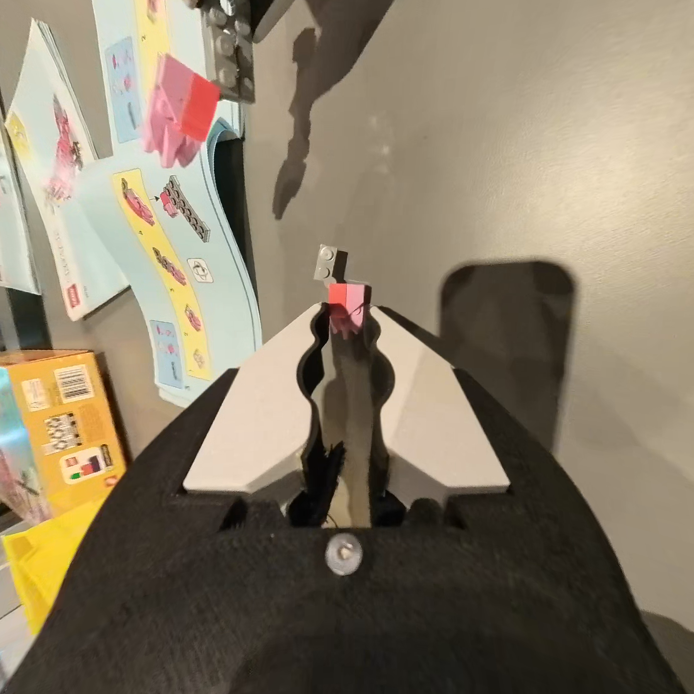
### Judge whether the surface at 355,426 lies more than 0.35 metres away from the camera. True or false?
False

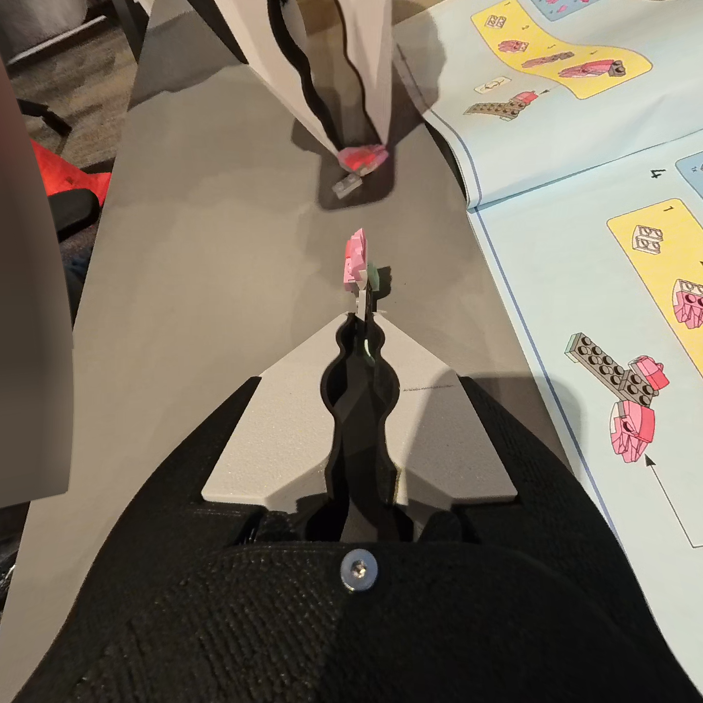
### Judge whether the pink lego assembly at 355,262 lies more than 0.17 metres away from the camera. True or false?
False

